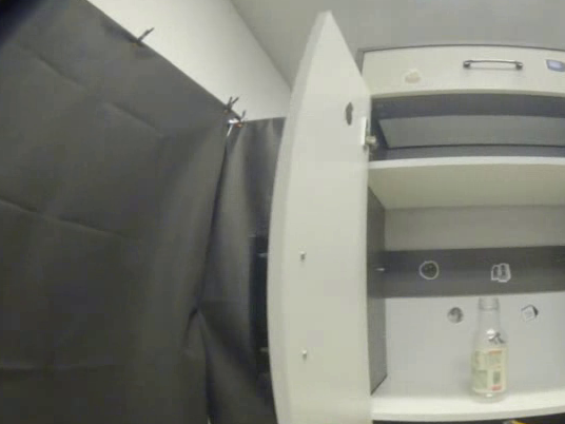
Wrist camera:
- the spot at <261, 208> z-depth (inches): 62.5
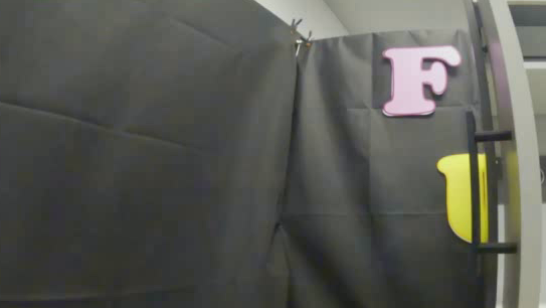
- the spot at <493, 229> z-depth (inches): 14.3
